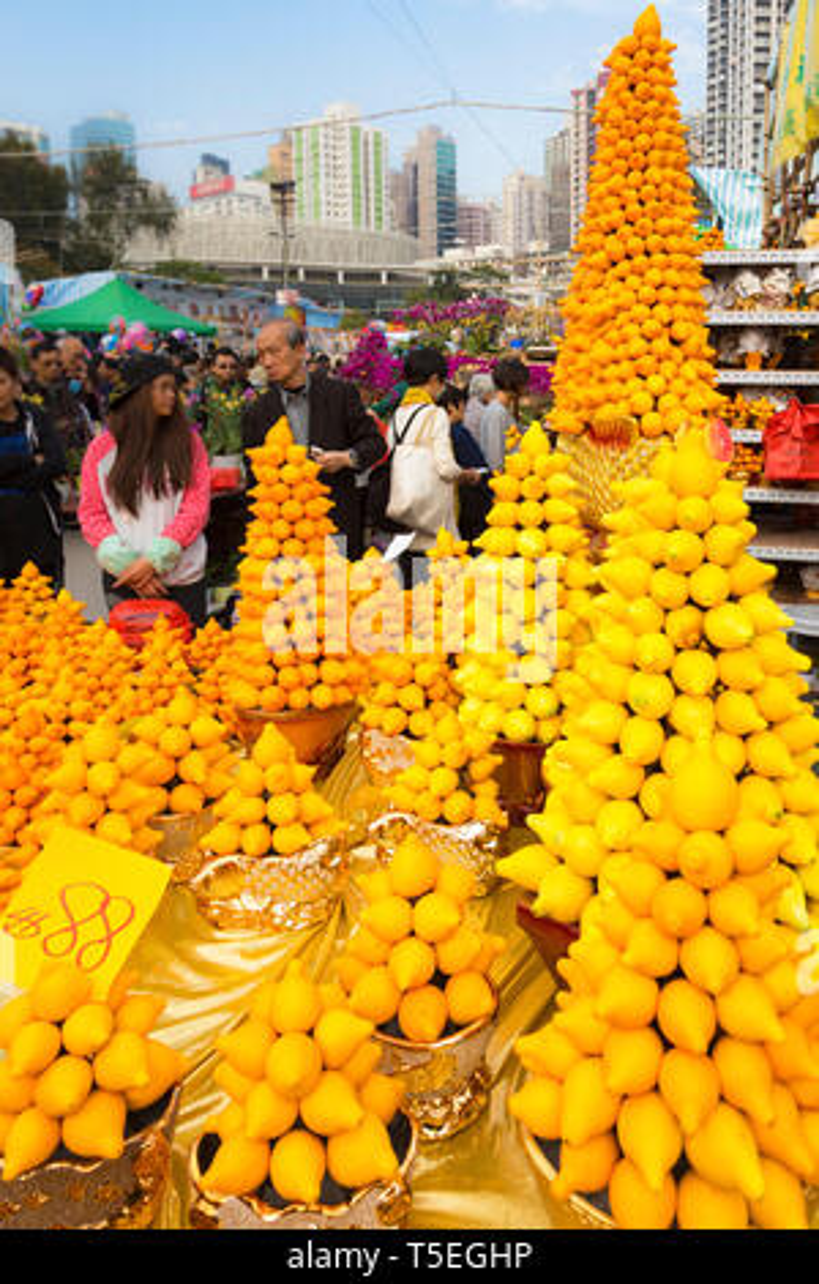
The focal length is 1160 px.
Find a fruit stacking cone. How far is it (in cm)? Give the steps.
Pixel: (525, 599)
Endpoints: (509, 738), (544, 433)
Size in pixels = √((544 - 509)² + (738 - 433)²) = 307 px
Physical size ≈ 68.2 cm
Distance = focal length · physical size / size in pixels = 1160 · 68.2 / 307 = 257.7 cm
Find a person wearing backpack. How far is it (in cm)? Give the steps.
Pixel: (424, 460)
Endpoints: (410, 580), (424, 348)
Size in pixels = √((424 - 410)² + (580 - 348)²) = 232 px
Physical size ≈ 96.2 cm
Distance = focal length · physical size / size in pixels = 1160 · 96.2 / 232 = 481.0 cm
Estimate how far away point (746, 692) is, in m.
1.937
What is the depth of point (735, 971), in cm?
171.5
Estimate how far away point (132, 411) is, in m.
3.707
